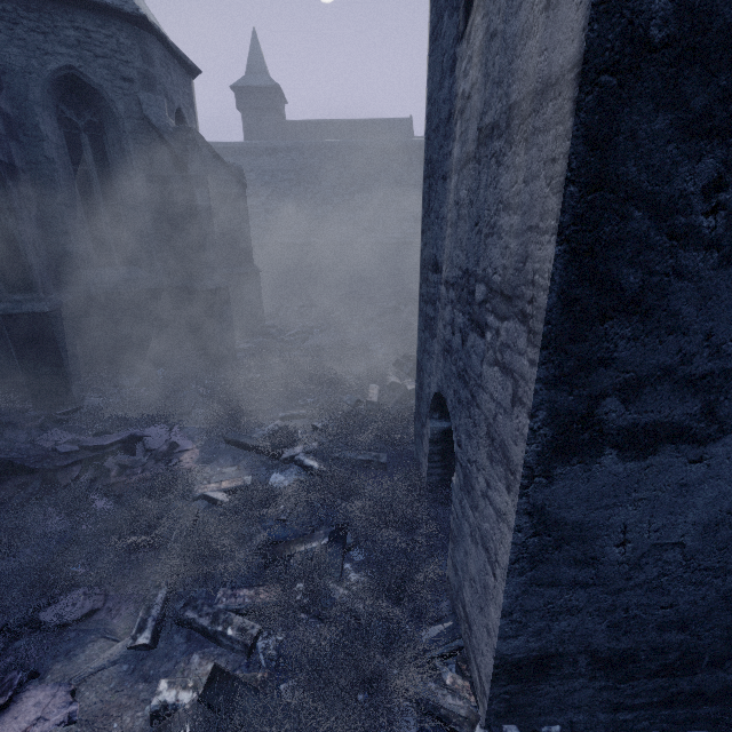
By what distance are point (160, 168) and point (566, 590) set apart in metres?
9.84

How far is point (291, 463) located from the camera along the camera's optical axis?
19.4 ft

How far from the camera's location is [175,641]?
334 centimetres

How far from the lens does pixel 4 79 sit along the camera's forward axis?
6.30 meters

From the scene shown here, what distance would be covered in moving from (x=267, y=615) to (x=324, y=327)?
10644 mm

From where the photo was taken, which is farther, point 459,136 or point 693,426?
point 459,136

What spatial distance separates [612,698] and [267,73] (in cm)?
4299

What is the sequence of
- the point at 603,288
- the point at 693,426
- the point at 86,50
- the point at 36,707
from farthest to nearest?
the point at 86,50 → the point at 36,707 → the point at 693,426 → the point at 603,288

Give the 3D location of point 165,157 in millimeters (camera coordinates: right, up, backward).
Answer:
(-4270, 4440, -7785)

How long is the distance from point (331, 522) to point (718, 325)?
419 cm

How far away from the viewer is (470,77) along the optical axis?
2.63 m

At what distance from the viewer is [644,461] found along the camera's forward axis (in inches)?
76.3

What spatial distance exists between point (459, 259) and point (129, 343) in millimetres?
8180

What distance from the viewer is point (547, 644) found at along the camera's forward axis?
7.81ft

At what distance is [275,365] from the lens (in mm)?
9789

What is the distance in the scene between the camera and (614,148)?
57.0 inches

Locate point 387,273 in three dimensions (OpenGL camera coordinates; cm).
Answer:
(124, 538, -2138)

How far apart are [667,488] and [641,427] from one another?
17.9 inches

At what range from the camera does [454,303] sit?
319 centimetres

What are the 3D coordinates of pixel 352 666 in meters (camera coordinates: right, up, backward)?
(-0.11, -2.43, -2.96)

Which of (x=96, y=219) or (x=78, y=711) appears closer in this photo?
(x=78, y=711)

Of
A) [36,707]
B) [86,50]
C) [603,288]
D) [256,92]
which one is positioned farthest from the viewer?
[256,92]

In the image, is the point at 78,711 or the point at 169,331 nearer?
the point at 78,711
